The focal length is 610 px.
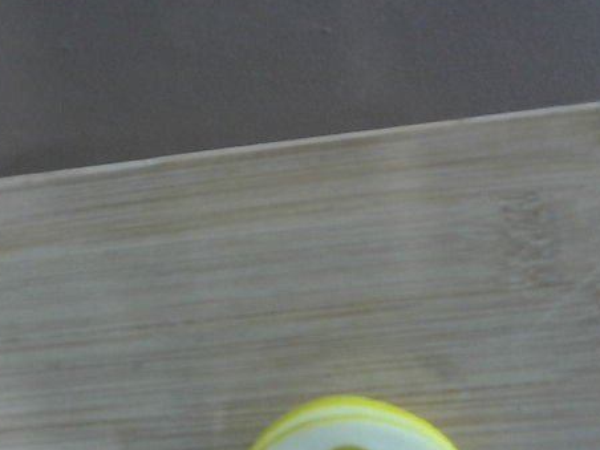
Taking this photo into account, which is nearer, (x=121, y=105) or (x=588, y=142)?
(x=588, y=142)

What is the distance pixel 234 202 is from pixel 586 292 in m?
0.093

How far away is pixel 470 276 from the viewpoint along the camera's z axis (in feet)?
0.522

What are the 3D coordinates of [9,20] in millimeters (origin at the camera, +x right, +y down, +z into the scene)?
(-86, -60, 179)

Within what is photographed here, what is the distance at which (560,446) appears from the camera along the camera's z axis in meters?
0.159

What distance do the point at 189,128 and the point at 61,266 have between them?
5.2 cm

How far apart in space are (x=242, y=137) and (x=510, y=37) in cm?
7.9

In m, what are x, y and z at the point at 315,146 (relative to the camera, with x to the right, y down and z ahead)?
(0.004, -0.021, 0.161)

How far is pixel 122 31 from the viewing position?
0.576 feet

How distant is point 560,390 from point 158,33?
14.6cm

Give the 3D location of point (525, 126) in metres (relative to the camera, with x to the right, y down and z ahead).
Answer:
(0.058, -0.025, 0.156)

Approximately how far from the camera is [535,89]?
165 millimetres

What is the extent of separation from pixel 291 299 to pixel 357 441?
4.2 cm

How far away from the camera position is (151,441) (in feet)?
0.554

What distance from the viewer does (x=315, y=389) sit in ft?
0.538

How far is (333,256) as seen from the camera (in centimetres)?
16.2

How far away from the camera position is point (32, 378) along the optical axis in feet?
0.561

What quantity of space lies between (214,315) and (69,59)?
0.086 meters

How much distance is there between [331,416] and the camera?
13.8 cm
